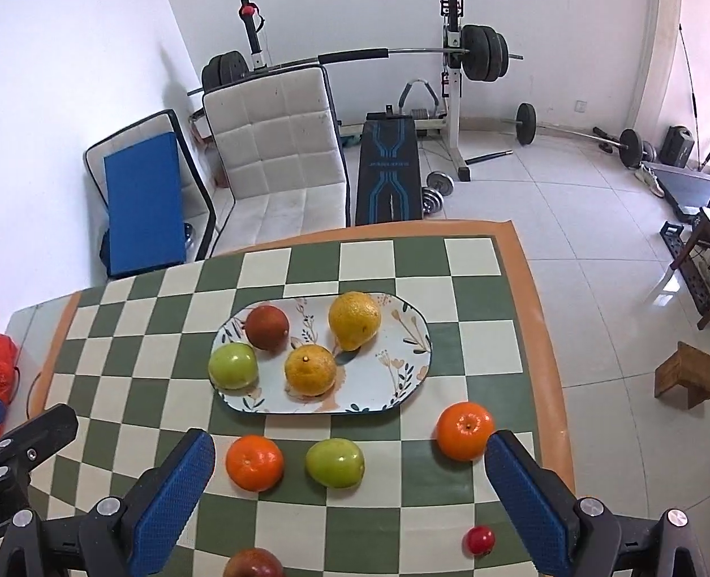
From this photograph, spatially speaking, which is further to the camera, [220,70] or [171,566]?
[220,70]

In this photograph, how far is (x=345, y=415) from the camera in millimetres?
384

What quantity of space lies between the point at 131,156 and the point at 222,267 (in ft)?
2.503

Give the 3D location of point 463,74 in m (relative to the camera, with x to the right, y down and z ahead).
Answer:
(0.639, -1.303, 1.736)

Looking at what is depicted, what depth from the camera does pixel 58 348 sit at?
50.9 cm

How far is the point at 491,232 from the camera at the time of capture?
0.531 m

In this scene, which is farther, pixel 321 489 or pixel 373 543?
pixel 321 489

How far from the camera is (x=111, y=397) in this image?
16.96 inches

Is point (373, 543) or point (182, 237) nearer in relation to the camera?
point (373, 543)

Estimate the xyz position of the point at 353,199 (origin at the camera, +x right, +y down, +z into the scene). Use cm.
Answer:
(-0.4, -42.2, 162.4)

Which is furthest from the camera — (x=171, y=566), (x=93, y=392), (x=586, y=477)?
(x=586, y=477)

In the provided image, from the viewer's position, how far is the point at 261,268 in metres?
0.541

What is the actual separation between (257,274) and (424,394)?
31.2cm

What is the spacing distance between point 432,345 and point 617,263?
1528 millimetres

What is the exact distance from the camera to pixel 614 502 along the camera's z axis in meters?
0.762

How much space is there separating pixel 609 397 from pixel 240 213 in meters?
1.487

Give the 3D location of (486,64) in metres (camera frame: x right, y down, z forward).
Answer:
(0.635, -1.118, 1.362)

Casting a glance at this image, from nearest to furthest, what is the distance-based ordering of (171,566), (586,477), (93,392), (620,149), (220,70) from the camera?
(171,566)
(93,392)
(586,477)
(220,70)
(620,149)

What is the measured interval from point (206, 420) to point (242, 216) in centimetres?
85.5

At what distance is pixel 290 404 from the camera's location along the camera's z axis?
0.385 m

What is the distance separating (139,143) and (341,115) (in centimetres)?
143.8

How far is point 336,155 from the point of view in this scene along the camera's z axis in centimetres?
107.2

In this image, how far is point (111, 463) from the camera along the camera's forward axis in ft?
1.199
